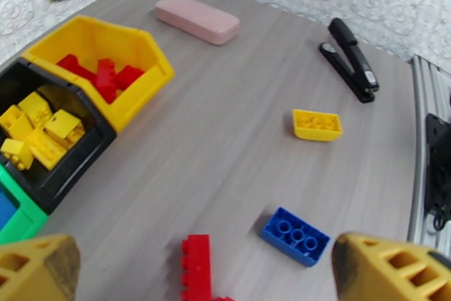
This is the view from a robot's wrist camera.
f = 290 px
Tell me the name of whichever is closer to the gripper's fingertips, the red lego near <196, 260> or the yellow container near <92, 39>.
The red lego

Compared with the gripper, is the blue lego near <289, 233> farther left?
No

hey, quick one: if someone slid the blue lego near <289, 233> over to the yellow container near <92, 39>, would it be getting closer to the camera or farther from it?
Farther

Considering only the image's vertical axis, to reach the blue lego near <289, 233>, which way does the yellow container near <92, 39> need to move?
Down

